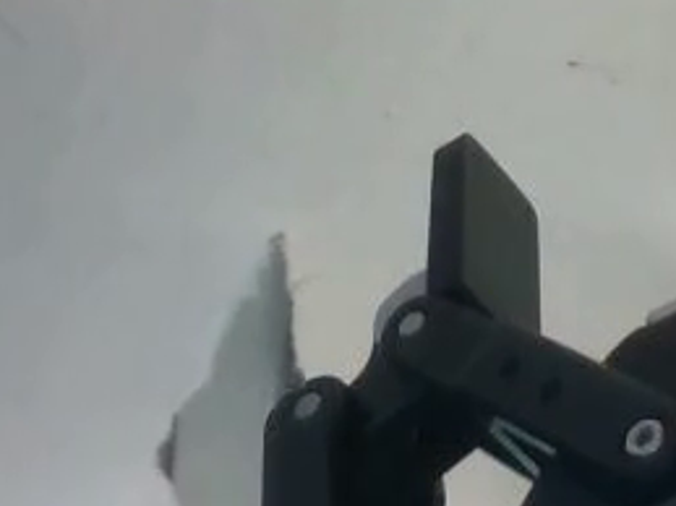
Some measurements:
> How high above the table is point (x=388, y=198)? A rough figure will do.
Its height is 0 centimeters.
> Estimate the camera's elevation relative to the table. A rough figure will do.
It's 33 centimeters up.
